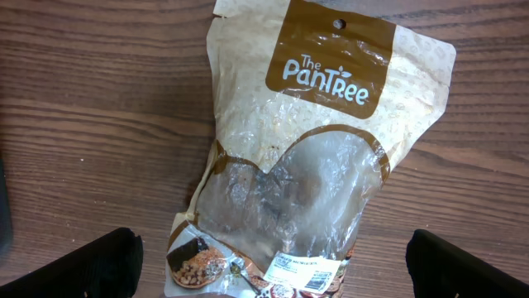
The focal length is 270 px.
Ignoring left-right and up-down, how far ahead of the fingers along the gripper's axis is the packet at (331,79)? approximately 9.2 cm
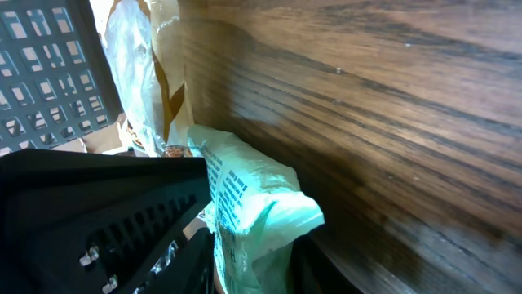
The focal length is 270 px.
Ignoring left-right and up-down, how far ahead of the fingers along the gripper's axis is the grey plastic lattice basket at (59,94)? approximately 26.4 cm
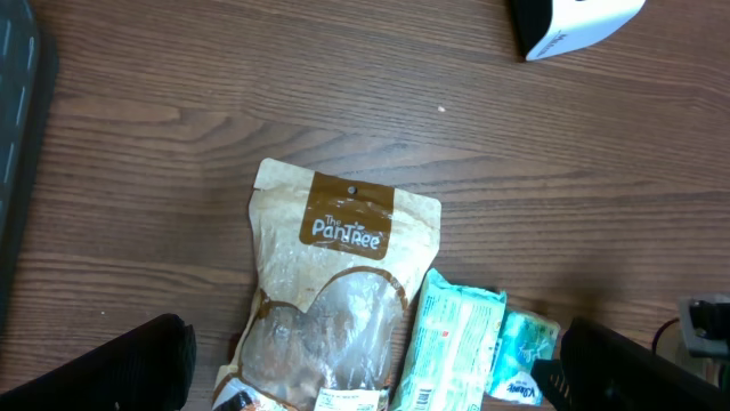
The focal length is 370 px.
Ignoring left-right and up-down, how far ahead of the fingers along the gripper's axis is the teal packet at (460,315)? approximately 16.3 cm
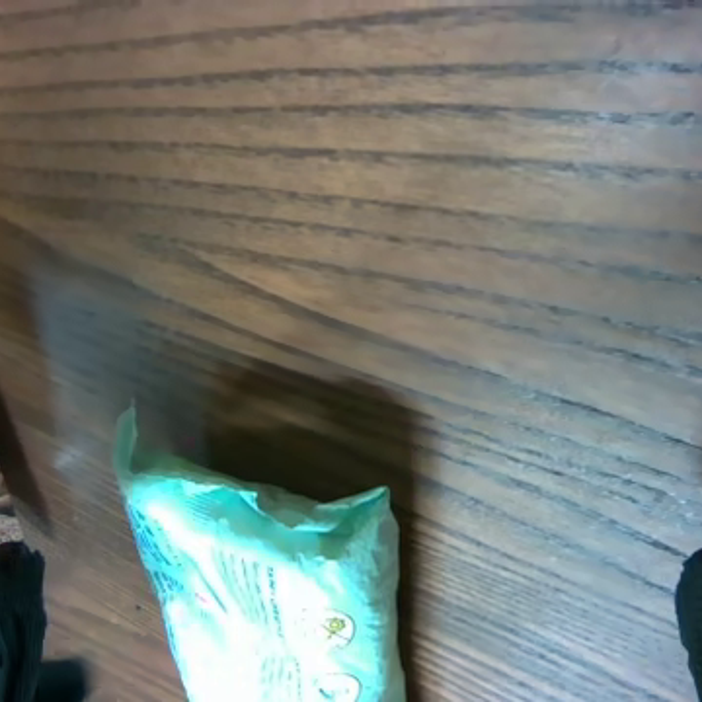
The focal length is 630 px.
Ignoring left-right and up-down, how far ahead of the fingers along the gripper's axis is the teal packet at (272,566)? approximately 2.9 cm
